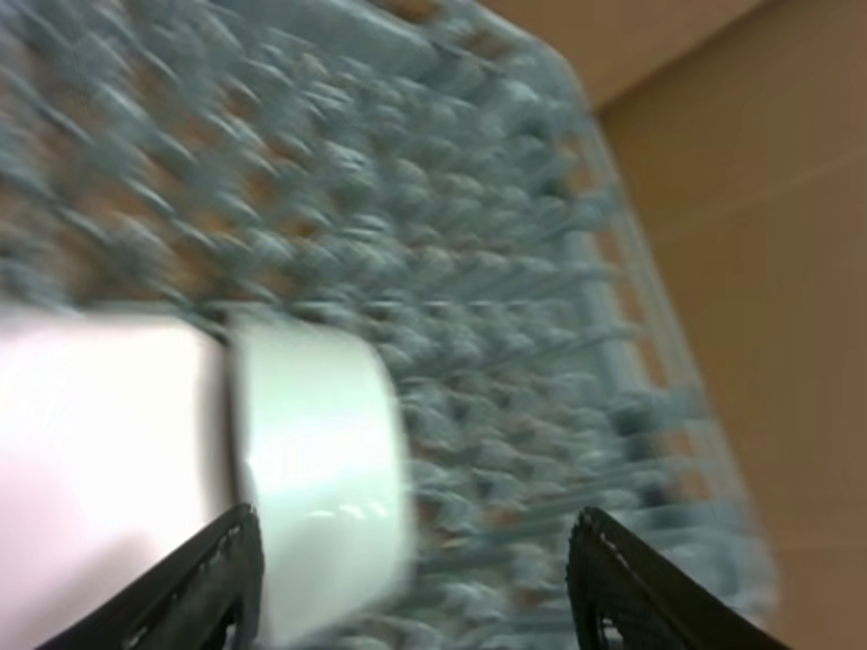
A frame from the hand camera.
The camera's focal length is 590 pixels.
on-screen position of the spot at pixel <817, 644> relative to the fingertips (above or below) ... Below.
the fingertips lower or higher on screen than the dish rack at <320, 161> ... Lower.
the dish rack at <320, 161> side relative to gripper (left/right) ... Left.
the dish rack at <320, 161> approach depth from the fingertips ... 319 millimetres.
